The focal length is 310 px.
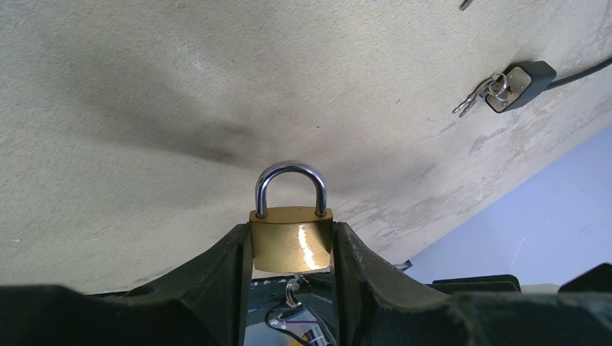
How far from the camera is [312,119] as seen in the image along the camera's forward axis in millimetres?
162

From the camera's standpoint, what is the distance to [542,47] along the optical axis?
0.691 ft

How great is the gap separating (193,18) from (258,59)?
0.092 ft

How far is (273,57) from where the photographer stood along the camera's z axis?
0.399 ft

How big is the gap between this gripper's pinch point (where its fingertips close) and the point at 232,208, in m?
0.06

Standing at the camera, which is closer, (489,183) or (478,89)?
(478,89)

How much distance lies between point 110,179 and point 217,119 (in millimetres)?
53

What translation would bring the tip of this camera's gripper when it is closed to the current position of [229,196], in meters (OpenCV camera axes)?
(-0.040, -0.013, 0.035)

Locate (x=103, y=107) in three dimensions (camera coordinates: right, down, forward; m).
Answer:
(-0.072, -0.024, 0.106)

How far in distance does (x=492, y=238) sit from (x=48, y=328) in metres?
0.70

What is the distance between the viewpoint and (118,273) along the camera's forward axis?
196 mm

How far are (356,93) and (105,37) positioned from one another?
0.363 ft

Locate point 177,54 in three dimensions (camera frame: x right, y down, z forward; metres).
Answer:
(-0.045, -0.041, 0.104)

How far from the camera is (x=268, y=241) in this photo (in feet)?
0.45

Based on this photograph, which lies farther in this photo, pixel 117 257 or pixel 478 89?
pixel 478 89

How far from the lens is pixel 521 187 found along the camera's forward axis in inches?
23.36

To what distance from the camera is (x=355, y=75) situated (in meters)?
0.15

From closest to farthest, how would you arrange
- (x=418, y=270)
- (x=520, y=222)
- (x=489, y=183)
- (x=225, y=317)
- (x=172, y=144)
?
(x=225, y=317) < (x=172, y=144) < (x=489, y=183) < (x=520, y=222) < (x=418, y=270)

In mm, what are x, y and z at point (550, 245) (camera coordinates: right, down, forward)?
(435, 126, 557)

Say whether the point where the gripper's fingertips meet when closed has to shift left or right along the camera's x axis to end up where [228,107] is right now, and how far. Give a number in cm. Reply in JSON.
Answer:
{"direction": "left", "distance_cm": 2.7}

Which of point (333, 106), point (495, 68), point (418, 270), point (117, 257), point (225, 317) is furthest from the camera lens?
point (418, 270)

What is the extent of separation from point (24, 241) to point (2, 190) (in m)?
0.04

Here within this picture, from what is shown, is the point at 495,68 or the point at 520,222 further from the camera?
the point at 520,222

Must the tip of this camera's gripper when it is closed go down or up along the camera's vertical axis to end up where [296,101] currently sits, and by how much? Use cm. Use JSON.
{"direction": "up", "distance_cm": 6.0}

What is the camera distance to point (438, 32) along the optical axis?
15.3 centimetres

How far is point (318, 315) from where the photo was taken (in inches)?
6.90

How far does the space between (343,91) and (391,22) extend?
0.04 meters
